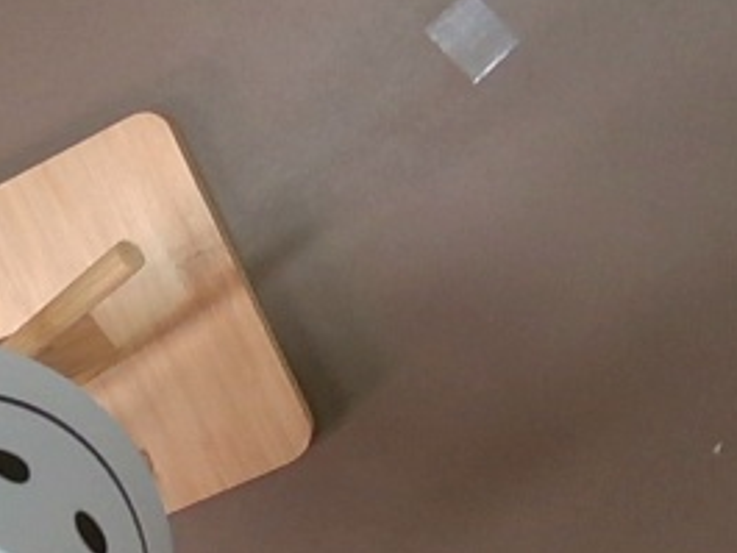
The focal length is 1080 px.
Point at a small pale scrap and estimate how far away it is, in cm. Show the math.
Location: (476, 40)
Edges: (446, 9), (499, 62)
Apparent span = sqrt((499 - 446)^2 + (62 - 9)^2) = 75 px
Actual span: about 3.0 cm
Distance from the camera = focal length * actual span / apparent span = 1080 * 3.0 / 75 = 43.2 cm
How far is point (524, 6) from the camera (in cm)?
42.4
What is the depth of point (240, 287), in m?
0.448
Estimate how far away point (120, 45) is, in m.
0.456
